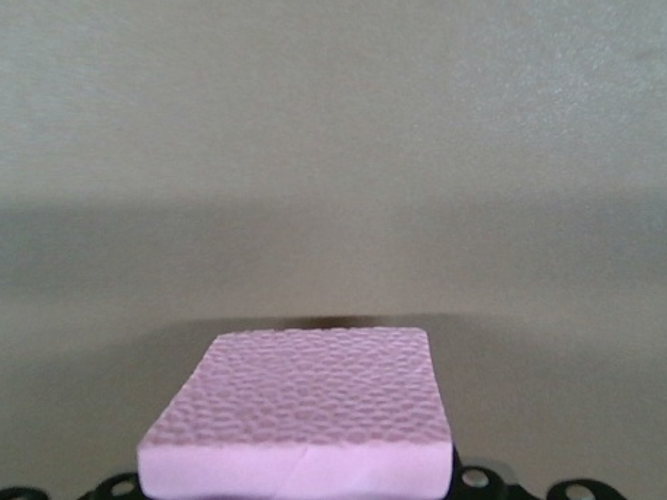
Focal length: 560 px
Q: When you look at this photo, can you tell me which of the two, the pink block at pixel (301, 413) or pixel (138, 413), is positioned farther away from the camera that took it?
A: pixel (138, 413)
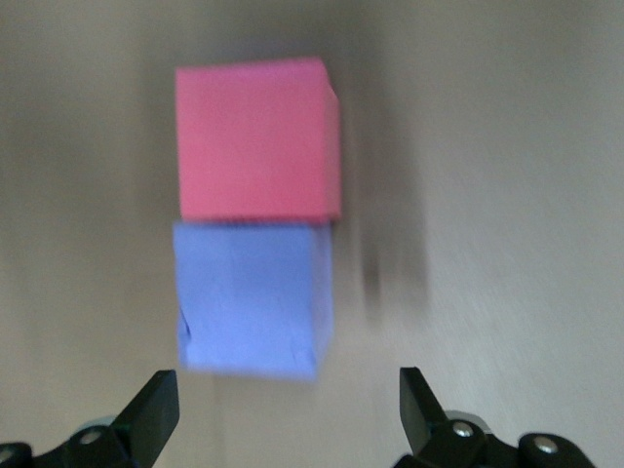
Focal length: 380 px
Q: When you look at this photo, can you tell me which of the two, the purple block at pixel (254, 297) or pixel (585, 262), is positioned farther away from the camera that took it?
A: pixel (585, 262)
